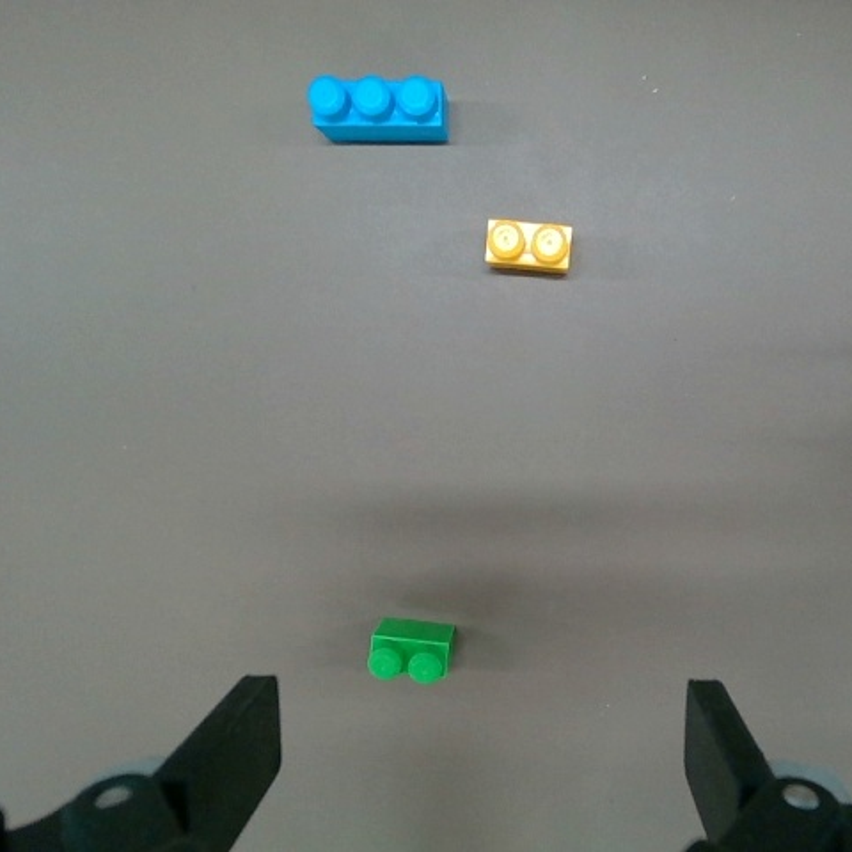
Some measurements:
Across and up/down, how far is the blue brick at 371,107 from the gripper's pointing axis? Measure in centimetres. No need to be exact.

Left 10 cm / up 26 cm.

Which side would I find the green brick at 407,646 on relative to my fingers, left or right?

Left.

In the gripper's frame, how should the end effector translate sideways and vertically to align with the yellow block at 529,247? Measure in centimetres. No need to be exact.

Right 1 cm / up 17 cm.

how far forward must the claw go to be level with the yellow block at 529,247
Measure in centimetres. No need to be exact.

35 cm.

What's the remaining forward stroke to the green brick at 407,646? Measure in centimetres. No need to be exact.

37 cm.

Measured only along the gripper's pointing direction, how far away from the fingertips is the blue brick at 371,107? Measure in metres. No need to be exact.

0.34 m.

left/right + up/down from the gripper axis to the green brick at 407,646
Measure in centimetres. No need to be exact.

Left 9 cm / down 14 cm.

